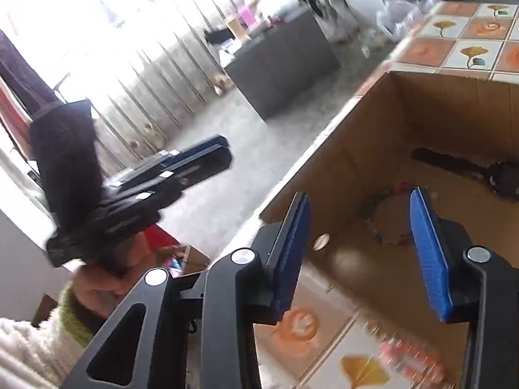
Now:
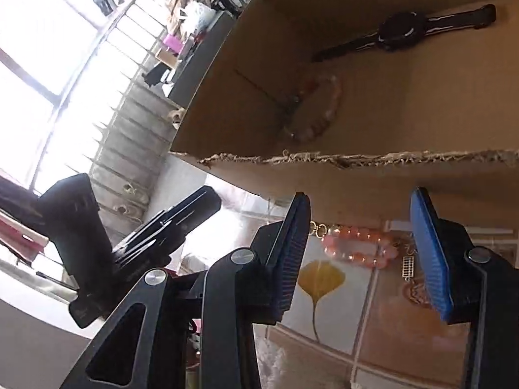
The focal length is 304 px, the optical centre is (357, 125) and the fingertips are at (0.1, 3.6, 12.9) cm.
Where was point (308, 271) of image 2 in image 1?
[354, 359]
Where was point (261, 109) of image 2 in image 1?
[350, 189]
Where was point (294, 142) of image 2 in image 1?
[375, 241]
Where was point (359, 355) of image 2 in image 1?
out of view
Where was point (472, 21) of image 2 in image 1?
out of view
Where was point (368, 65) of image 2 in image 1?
[470, 196]
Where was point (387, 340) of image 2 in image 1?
out of view
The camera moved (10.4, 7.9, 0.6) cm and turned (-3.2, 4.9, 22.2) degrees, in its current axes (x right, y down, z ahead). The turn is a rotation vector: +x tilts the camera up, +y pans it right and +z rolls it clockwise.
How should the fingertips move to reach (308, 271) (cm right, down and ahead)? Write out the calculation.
Same point in image 1: (354, 359)
Lens distortion: too large to triangulate
Estimated depth ≈ 23.5 cm
Right of the camera ≈ -4.2 cm
Down from the camera ≈ 12.4 cm
From the fingertips = (right, down, depth) − fingertips = (-4.2, 12.4, 23.5) − (0.1, 3.6, 12.9) = (-4.3, 8.8, 10.6) cm
If I closed now, would that point be between the fingertips? no
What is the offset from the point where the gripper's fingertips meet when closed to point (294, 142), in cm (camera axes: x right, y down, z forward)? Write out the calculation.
Same point in image 1: (375, 241)
Lens distortion: small
Without the rotation = (375, 241) rotated by (3.2, -4.9, -22.2) degrees = (388, 212)
Shift in x = 388 − 294 = 94 px
Pixels from centre = 388 − 357 = 31 px
Depth = (focal length × move right − pixels from centre × move ahead) / shift = (304 × 10.4 − 31 × 0.6) / 94 = (3161.6 − 18.6) / 94 = 3143 / 94 = 33.4 cm
Right of the camera = (x − centre x) × depth / focal length = (294 − 357) × 33.4 / 304 = -6.9 cm
Down from the camera = (y − centre y) × depth / focal length = (142 − 125) × 33.4 / 304 = 1.9 cm
From the fingertips = (right, down, depth) − fingertips = (-6.9, 1.9, 33.4) − (0.1, 3.6, 12.9) = (-7.0, -1.7, 20.5) cm
If I closed now, would that point be between the fingertips? no
